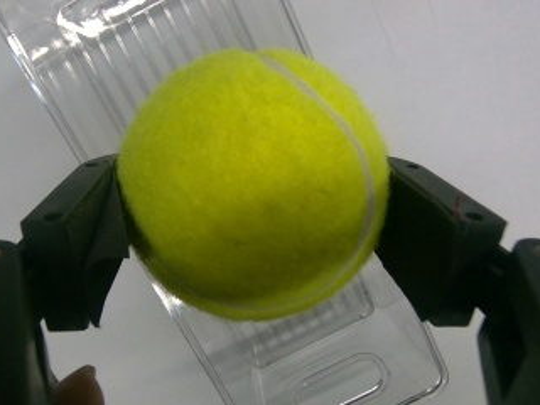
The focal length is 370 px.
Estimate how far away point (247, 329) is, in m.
0.24
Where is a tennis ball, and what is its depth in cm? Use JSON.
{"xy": [252, 162], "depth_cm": 8.0}
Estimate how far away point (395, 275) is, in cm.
9.8
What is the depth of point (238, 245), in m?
0.08
